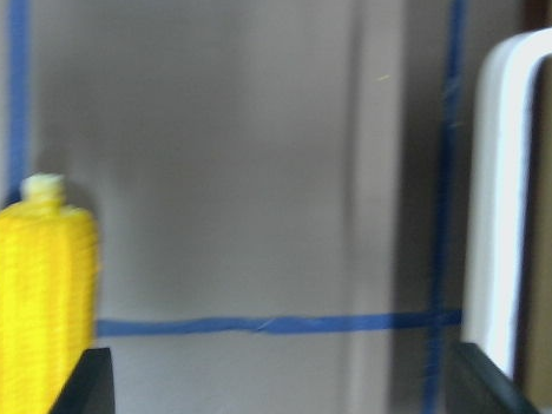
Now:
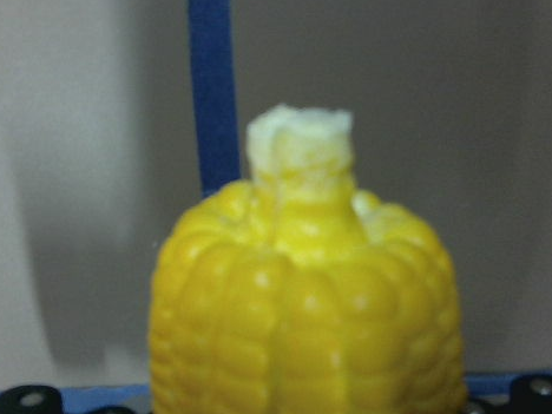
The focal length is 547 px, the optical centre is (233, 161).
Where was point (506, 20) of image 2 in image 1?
[154, 148]
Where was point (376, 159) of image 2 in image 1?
[94, 206]
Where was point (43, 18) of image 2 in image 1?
out of view
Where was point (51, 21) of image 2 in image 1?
out of view
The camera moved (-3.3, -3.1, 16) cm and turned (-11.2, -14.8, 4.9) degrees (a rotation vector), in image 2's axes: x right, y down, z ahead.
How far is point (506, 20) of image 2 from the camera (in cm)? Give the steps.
Same point in image 1: (154, 148)
Lens distortion: small
With the camera's turn undone = (154, 148) rotated by (11.2, 14.8, -4.9) degrees = (291, 40)
Shift in x = 291 - 506 = -215 px
Pixels from centre = 291 - 233 = 58 px
Depth = (focal length · move right - pixels from centre · move ahead) / shift = (547 · (-3.3) - 58 · 16) / (-215) = (-1805.1 - 928) / (-215) = -2733.1 / (-215) = 12.7 cm
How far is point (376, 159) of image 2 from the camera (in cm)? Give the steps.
Same point in image 1: (94, 206)
Lens distortion: small
With the camera's turn undone = (94, 206) rotated by (11.2, 14.8, -4.9) degrees = (238, 104)
Shift in x = 238 - 376 = -138 px
Pixels from centre = 238 - 233 = 5 px
Depth = (focal length · move right - pixels from centre · move ahead) / shift = (547 · (-3.3) - 5 · 16) / (-138) = (-1805.1 - 80) / (-138) = -1885.1 / (-138) = 13.7 cm
